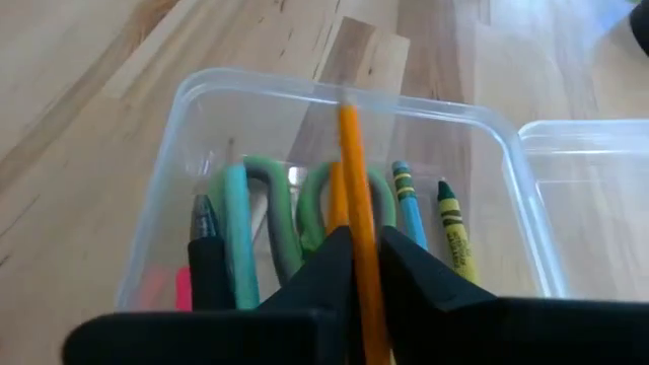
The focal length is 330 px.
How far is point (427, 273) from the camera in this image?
7.0 centimetres

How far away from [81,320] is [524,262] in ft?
0.520

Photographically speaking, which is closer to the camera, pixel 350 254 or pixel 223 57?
pixel 350 254

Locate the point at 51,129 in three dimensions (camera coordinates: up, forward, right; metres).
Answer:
(0.020, 0.117, -0.101)

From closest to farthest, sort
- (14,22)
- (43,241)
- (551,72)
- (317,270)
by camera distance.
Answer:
(317,270), (43,241), (14,22), (551,72)

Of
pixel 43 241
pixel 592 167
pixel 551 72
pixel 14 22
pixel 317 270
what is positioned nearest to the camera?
pixel 317 270

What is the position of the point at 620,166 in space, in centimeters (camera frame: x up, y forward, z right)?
(0.9, 17.9, 15.9)

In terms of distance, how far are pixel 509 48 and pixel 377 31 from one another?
0.090m

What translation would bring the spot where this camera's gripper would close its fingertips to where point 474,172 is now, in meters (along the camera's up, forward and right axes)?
(0.023, 0.040, 0.055)

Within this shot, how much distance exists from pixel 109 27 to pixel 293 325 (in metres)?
0.166

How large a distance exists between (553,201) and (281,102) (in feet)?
0.448

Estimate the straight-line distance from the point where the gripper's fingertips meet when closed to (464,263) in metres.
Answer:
0.039

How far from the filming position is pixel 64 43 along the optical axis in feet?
0.441

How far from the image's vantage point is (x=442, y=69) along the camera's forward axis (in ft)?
0.596

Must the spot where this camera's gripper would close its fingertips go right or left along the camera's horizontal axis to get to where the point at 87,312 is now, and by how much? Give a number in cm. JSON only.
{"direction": "left", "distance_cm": 8.2}

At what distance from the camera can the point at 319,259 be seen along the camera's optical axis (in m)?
0.079

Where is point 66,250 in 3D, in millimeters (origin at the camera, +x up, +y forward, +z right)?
(-21, 101, -82)

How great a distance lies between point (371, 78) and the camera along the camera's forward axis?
166 mm

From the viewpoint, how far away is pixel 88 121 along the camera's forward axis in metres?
0.122

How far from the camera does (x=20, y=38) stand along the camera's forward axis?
0.131m

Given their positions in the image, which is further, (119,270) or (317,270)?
(119,270)

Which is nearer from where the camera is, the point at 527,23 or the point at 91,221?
the point at 91,221

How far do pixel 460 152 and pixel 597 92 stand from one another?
129 millimetres

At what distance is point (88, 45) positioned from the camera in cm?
13.7

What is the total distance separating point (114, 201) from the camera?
0.365ft

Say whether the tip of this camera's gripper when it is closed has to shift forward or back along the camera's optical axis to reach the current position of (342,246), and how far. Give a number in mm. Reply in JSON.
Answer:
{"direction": "back", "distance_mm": 23}
